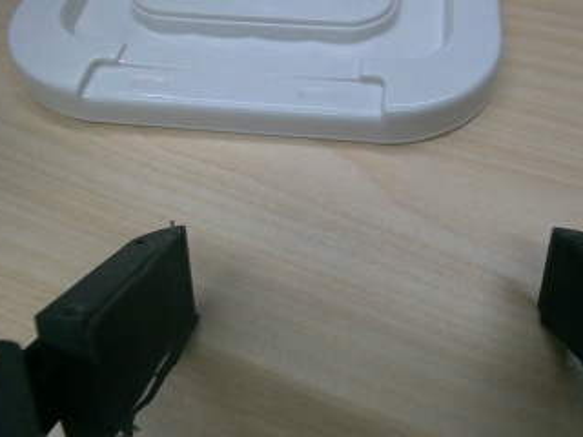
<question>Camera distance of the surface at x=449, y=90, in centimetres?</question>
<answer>It's 11.4 centimetres away.</answer>
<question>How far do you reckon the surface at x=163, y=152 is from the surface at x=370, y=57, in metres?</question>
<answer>Close to 0.075 metres.</answer>
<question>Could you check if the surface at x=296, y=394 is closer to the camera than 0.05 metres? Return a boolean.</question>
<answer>False</answer>
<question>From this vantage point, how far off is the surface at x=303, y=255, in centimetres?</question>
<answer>Approximately 10.7 centimetres.</answer>
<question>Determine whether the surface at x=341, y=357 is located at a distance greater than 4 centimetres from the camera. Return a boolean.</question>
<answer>True</answer>
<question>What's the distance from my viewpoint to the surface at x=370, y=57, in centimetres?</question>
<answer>Maybe 13.2 centimetres.</answer>
